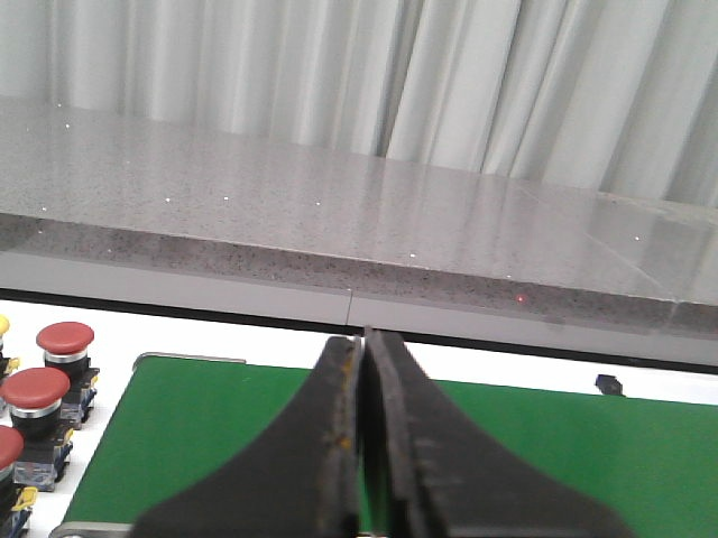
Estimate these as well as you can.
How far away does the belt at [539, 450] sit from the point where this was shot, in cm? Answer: Approx. 38.3 cm
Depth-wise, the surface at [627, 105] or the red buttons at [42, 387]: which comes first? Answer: The red buttons at [42, 387]
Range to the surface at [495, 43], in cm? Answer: Approx. 111.1 cm
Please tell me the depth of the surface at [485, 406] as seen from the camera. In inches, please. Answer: Approx. 16.5 in
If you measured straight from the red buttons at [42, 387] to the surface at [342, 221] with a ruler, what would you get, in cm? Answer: Approx. 41.6 cm
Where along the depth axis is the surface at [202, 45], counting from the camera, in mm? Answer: Approx. 1103 mm
